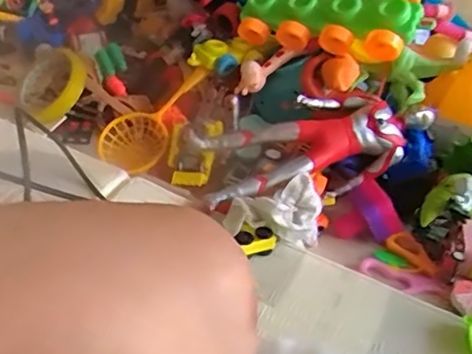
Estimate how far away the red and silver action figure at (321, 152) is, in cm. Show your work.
Endpoints: (189, 150), (392, 110)
Real size ≈ 20.4 cm
Size in pixels = √((392 - 189)² + (150 - 110)²) = 207 px
Focal length ≈ 570 px
Depth = focal length × real size / size in pixels = 570 × 20.4 / 207 = 56.2 cm
